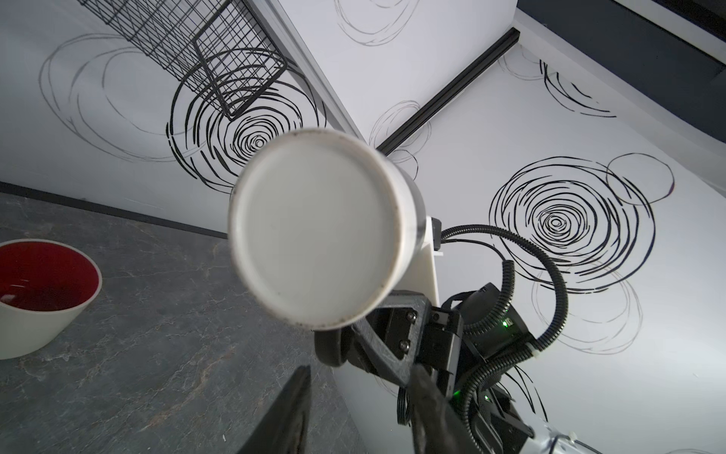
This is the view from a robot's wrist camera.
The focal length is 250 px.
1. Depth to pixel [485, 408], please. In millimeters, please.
251 millimeters
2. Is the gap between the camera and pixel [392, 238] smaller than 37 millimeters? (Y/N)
N
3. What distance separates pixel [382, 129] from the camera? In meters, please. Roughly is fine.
0.74 meters
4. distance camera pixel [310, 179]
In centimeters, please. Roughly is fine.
8 centimeters
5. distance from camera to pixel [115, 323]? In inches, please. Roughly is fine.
14 inches
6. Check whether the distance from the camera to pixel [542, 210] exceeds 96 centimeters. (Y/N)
N
